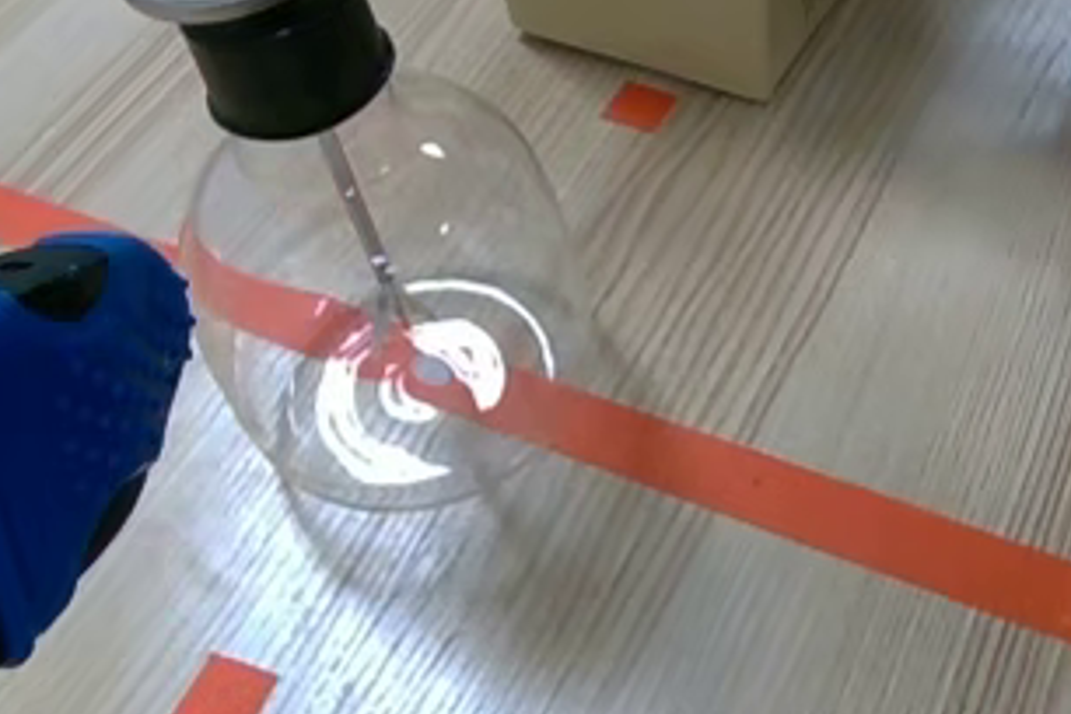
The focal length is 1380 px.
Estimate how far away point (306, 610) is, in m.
0.332
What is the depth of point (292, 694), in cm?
31.8
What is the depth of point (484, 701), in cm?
31.1
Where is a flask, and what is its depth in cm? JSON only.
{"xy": [376, 253], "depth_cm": 30.0}
